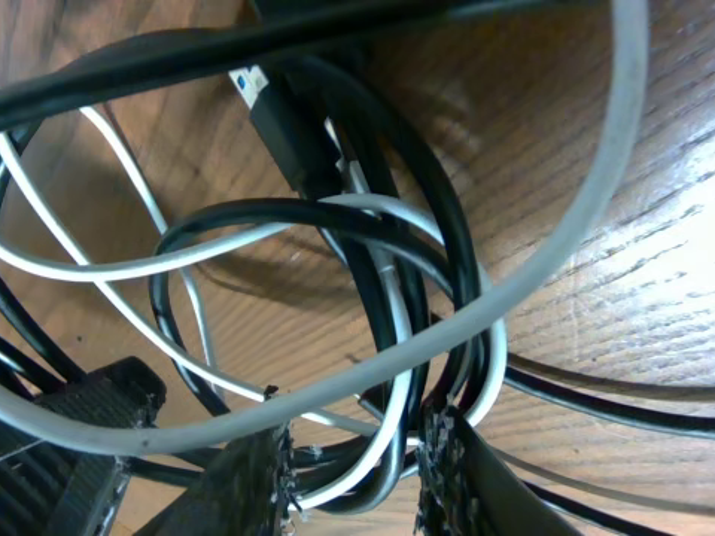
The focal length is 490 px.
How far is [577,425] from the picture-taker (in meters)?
0.128

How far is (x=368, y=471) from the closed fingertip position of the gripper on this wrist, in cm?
2.1

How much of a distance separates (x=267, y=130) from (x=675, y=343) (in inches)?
3.63

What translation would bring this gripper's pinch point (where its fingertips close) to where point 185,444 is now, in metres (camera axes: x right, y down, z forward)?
(-0.024, -0.007, -0.022)

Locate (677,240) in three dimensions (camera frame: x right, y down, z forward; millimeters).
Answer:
(56, -5, 86)

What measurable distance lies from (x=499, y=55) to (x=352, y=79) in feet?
0.080

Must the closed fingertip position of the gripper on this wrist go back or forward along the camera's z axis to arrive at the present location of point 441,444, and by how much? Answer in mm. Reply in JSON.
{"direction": "back", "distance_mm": 18}

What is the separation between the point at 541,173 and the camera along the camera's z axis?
0.089 meters

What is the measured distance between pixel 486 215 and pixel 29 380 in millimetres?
121

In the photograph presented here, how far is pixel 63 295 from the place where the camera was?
0.779 ft

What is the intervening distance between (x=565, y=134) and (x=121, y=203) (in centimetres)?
13.7

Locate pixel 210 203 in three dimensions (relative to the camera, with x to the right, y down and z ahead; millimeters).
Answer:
(-42, -19, 137)

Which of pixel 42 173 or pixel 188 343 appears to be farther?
pixel 188 343

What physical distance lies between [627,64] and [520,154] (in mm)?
23

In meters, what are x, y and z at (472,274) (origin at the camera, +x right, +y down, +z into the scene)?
(0.020, 0.001, 0.087)

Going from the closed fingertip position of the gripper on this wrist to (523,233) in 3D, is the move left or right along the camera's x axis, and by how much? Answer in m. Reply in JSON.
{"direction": "right", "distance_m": 0.036}

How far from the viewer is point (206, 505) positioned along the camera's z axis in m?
0.061

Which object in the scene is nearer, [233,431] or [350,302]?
[233,431]

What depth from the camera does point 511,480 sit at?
62 millimetres

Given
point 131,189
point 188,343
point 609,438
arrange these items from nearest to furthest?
point 609,438, point 131,189, point 188,343

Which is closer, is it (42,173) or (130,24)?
(130,24)

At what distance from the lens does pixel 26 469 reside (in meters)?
0.116

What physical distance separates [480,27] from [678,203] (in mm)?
44

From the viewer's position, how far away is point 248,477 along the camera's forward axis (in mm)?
71

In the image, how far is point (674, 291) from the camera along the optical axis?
92 mm

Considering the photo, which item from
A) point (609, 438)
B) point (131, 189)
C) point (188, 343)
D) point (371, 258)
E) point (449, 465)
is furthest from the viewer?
point (188, 343)

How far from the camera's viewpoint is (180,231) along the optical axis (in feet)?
0.374
